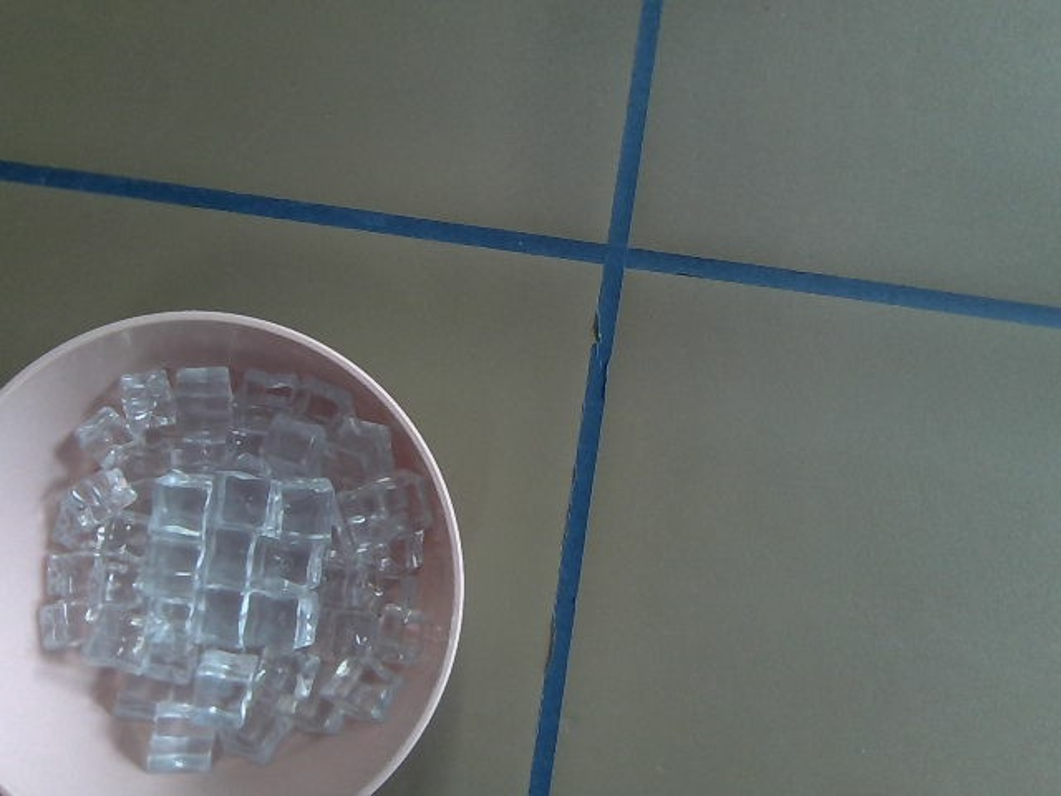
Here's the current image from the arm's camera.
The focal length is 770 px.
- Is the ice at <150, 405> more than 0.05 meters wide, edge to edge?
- no
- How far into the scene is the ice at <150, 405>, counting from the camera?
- 0.328 meters
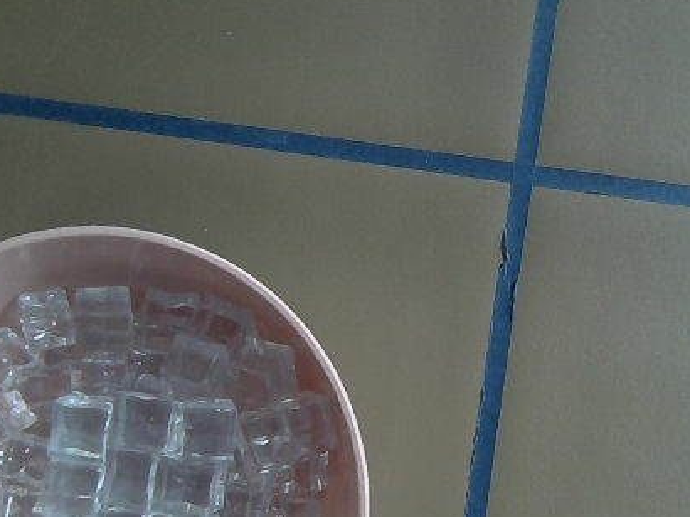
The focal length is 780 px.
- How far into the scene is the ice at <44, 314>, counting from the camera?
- 0.324 meters
